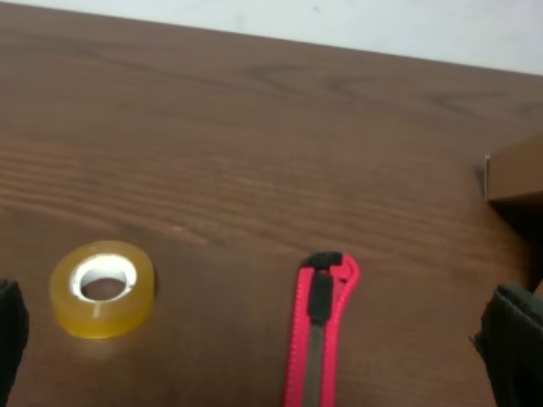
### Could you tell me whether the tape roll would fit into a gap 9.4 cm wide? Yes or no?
Yes

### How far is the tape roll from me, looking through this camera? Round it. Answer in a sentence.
Measured from the camera, the tape roll is 29 cm away.

